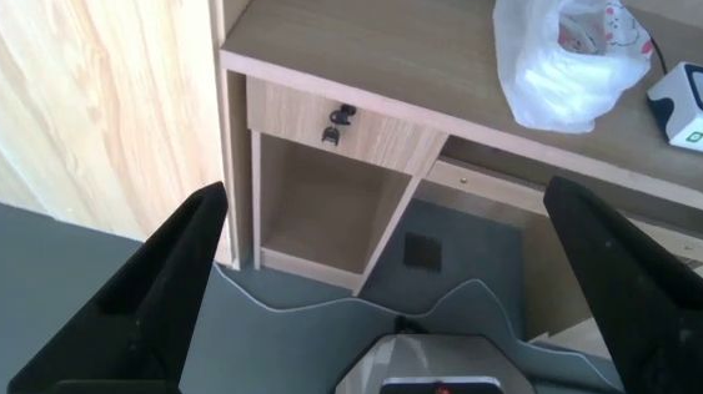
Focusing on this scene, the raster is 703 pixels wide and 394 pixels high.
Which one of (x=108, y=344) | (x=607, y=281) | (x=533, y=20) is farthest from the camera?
(x=533, y=20)

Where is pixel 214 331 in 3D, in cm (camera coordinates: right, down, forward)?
(-30.9, 30.2, 90.1)

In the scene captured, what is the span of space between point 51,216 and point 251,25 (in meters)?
0.696

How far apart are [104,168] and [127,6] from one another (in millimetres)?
349

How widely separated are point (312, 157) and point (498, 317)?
0.632m

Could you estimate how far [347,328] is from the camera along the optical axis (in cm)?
96.3

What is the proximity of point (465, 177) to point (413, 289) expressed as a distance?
51.7cm

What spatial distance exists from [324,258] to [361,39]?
20.41 inches

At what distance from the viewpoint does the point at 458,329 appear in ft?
3.369

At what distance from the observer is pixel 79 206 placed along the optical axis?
0.826 metres

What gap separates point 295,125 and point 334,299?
55.2 cm

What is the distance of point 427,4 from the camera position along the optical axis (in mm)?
635

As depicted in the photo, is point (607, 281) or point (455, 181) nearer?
point (607, 281)

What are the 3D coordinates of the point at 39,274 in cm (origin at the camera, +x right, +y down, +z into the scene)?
(-68.7, 17.2, 87.6)

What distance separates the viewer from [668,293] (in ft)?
0.286

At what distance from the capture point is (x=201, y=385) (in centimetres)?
83.7

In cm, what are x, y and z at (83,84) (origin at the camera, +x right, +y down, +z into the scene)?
(-37.4, -15.7, 56.5)

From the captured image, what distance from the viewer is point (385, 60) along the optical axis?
21.19 inches

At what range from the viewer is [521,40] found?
52.5 cm

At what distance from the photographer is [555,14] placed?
19.00 inches

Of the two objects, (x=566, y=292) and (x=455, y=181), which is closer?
(x=455, y=181)

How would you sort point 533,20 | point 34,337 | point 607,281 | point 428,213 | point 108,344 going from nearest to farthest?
point 108,344 < point 607,281 < point 533,20 < point 34,337 < point 428,213

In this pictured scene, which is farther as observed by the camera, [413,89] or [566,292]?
[566,292]
